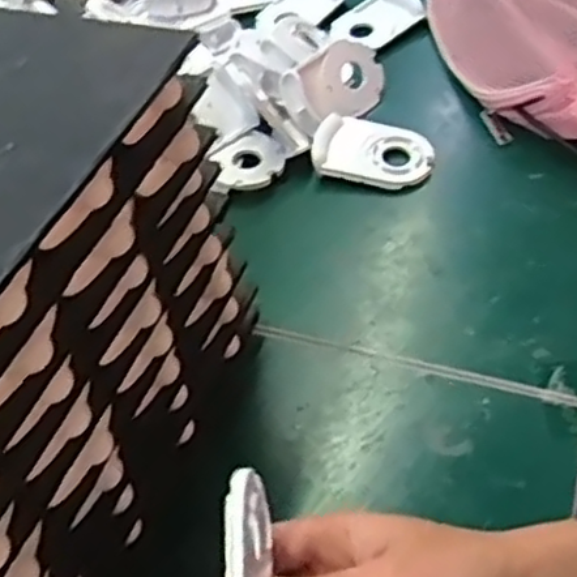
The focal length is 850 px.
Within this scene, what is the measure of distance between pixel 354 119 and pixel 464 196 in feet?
0.362

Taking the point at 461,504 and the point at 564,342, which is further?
the point at 564,342

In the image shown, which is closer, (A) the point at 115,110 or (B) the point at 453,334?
(A) the point at 115,110

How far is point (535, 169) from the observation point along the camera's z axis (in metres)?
0.580

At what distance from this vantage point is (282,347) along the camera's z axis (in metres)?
0.527

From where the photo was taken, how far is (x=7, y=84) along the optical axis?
0.378 meters

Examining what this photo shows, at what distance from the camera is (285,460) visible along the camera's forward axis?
48.3 cm

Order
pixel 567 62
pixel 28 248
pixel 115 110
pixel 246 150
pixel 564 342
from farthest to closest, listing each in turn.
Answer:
pixel 246 150 > pixel 567 62 > pixel 564 342 > pixel 115 110 > pixel 28 248

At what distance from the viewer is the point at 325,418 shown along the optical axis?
0.490 meters

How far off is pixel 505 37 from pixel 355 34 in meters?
0.161

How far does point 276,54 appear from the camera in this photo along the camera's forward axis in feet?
2.121

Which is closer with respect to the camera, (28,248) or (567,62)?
(28,248)

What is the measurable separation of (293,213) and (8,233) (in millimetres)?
324

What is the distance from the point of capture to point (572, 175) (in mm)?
565

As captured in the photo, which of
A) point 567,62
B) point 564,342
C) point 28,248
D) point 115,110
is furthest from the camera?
point 567,62

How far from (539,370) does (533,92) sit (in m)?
0.202

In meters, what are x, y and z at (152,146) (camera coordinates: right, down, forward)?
(-0.060, -0.063, 0.371)

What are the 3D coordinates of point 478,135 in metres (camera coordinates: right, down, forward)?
(0.142, -0.115, 0.626)

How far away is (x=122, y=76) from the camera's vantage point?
36.5 cm

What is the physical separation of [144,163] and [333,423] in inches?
7.81

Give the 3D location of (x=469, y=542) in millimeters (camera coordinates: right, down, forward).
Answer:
(78, 108, 376)

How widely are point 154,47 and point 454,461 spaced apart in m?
0.262

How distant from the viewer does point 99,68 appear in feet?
1.222
